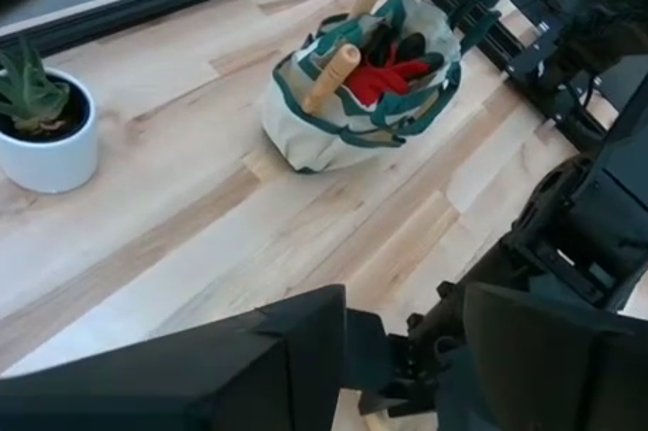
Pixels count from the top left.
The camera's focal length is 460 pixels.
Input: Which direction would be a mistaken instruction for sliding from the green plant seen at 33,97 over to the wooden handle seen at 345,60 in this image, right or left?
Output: Left
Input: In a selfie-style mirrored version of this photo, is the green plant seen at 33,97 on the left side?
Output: No
